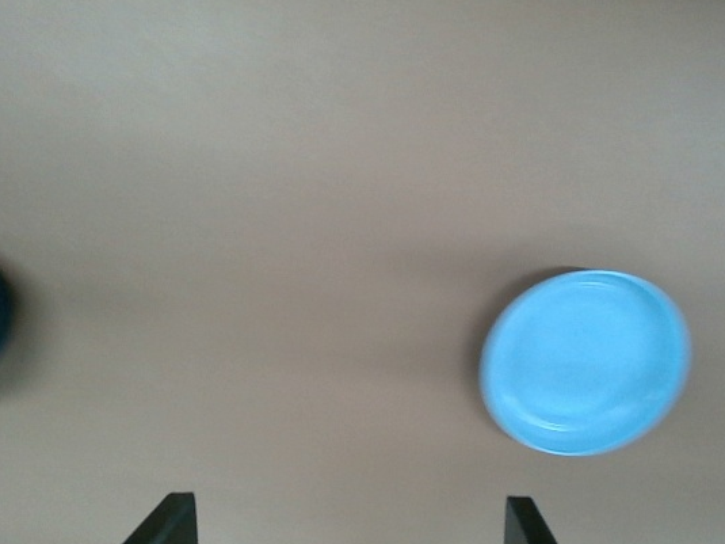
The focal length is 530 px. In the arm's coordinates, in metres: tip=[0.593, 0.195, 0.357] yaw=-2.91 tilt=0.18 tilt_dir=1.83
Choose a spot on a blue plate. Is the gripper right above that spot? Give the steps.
Blue plate: at (587, 356)
Where the gripper would land: (373, 270)
Offset right in the picture ≈ 0.214 m
Offset up in the picture ≈ -0.089 m
Picture right, in the arm's axes = (cos(yaw), sin(yaw)) = (cos(-2.91), sin(-2.91)) = (-0.973, -0.230)
Picture up, in the arm's axes = (-sin(yaw), cos(yaw)) = (0.230, -0.973)
Move = offset right * picture right + offset up * picture up = 0.214 * (-0.973, -0.230) + (-0.089) * (0.230, -0.973) = (-0.229, 0.037) m
Target = tip + move = (0.593, 0.195) + (-0.229, 0.037) = (0.364, 0.232) m
Distance to move = sqrt((-0.229)^2 + 0.037^2) = 0.232 m
Lined up (within 0.02 m)? 0.232 >= 0.02, so no
